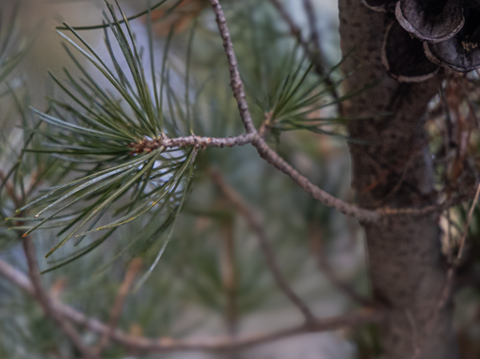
> Give me the depth of the pine branch at pixel [124, 337]. Use millimeters.
About 361 mm.
> Please tell me the depth of the forked twig at pixel [262, 243] as seen from the camera. Use millimeters.
About 395 mm.
> How far is the forked twig at pixel [262, 243] to the pine branch at pixel [124, 337], in millimeters?
About 74 mm.
> how far away is the spot at pixel [407, 62] from the camera in this shot
Use millimeters.
About 253 mm.
> Let me know the depth of the spot at pixel [144, 138]. Use millimeters.
About 248 mm.
> Please tell me the depth of the spot at pixel [221, 272] as seen from the camera. Use millimeters.
About 549 mm.
> Give me the range from the camera to the spot at pixel [149, 178]. Use millimeters.
About 253 mm.
